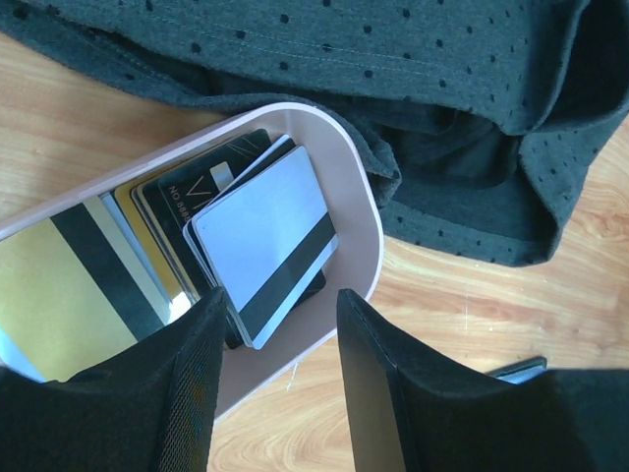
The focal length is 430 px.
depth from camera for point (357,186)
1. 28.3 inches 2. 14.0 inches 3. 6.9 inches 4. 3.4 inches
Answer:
3. 6.9 inches
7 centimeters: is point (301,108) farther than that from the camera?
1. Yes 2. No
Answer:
1. Yes
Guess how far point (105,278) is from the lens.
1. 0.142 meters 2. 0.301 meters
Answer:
1. 0.142 meters
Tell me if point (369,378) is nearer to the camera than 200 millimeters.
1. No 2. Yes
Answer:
2. Yes
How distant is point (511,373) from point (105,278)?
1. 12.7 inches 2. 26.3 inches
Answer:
1. 12.7 inches
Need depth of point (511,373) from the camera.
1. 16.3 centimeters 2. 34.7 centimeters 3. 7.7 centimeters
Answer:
2. 34.7 centimeters
